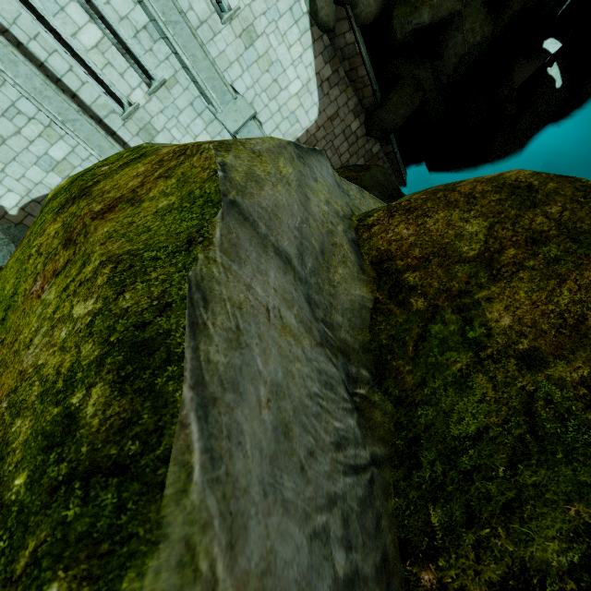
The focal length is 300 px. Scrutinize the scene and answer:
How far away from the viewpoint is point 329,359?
137 cm

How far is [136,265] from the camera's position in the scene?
1.10 metres

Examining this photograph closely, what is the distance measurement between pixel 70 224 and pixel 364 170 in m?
8.85

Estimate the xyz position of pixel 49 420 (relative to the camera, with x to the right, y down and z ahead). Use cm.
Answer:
(-71, 36, 85)

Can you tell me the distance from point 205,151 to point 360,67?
10.3 metres

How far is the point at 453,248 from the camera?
72.6 inches

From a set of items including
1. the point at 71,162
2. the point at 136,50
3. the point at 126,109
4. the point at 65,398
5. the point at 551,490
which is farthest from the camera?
the point at 71,162

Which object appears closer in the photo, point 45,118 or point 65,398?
point 65,398

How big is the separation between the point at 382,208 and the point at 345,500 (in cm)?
198

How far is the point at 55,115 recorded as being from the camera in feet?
20.9

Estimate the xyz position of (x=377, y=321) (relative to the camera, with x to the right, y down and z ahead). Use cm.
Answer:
(49, 16, 178)

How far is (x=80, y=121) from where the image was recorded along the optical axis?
6.62m

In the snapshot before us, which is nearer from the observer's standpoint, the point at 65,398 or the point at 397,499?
the point at 65,398

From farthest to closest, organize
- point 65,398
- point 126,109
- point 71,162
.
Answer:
point 71,162, point 126,109, point 65,398

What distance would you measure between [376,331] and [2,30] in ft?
29.7

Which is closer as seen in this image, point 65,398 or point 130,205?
point 65,398

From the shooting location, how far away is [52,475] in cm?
74

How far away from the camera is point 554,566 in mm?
1082

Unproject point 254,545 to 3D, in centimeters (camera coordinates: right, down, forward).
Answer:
(-10, 63, 75)

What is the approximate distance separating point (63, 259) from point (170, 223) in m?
0.68

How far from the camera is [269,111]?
8992 millimetres

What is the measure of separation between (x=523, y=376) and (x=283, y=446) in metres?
1.21

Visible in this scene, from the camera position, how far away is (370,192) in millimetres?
8555
